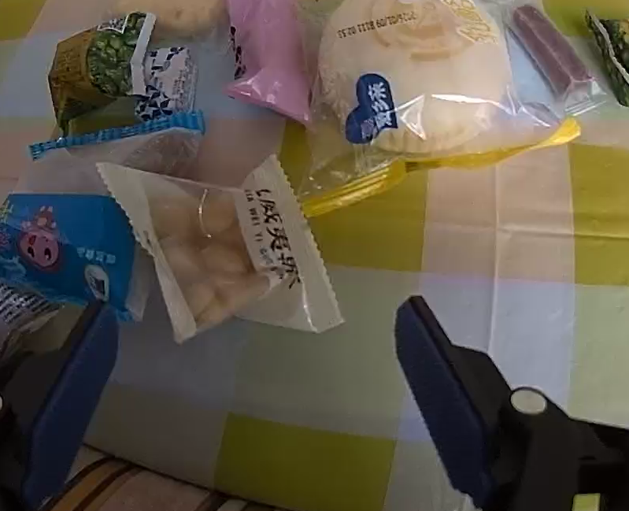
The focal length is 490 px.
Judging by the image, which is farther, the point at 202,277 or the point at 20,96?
the point at 20,96

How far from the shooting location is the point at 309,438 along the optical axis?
15.2cm

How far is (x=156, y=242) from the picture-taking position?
0.137 meters

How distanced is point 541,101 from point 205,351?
0.524ft

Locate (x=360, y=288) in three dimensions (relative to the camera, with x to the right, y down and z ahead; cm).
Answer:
(1.6, 1.1, 16.4)

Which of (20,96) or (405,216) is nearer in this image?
(405,216)

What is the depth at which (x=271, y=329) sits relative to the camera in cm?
16.4

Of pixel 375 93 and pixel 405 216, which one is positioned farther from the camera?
pixel 405 216

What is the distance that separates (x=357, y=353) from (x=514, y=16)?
15.3cm

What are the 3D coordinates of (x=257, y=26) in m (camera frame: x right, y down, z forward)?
(-0.022, -0.091, 0.176)

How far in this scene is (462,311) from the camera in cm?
15.7

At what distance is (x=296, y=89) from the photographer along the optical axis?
172mm

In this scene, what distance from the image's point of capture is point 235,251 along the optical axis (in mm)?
147

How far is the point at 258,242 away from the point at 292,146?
52 millimetres

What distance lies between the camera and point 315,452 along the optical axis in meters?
0.151

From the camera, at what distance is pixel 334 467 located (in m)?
0.148

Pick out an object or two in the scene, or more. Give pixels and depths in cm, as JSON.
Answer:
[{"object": "yellow bag", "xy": [417, 68], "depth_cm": 14.0}, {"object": "pink packet", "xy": [264, 45], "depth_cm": 17.3}, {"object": "green-brown packet", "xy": [94, 68], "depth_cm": 16.6}, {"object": "purple stick", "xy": [551, 53], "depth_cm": 16.8}]

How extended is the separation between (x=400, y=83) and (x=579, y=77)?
0.085 metres
